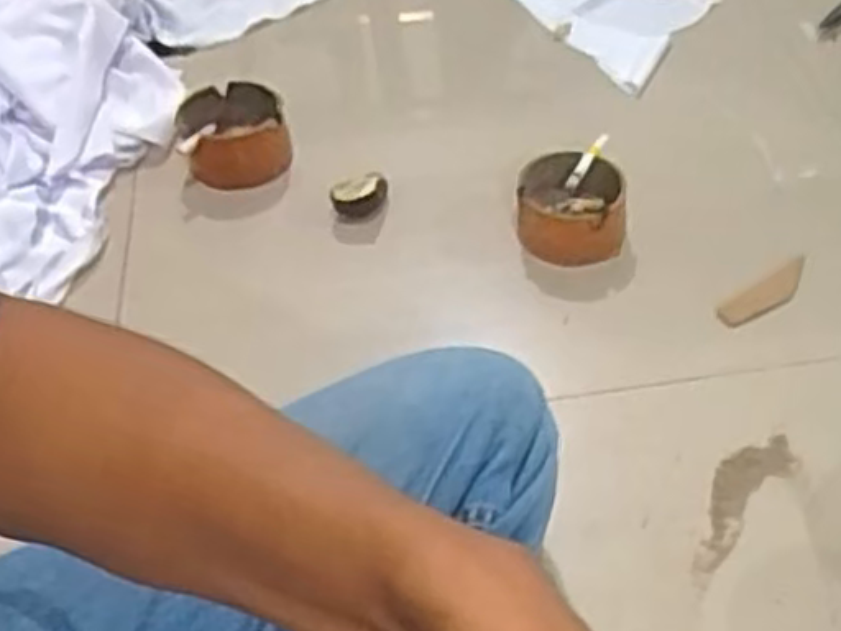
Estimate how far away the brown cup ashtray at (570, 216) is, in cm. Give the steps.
Edge pixels: (570, 151), (570, 267)
Real size ≈ 8.9 cm
Size in pixels = 267 − 151 = 116 px
Focal length ≈ 1060 px
Depth = focal length × real size ÷ size in pixels = 1060 × 8.9 ÷ 116 = 81.3 cm
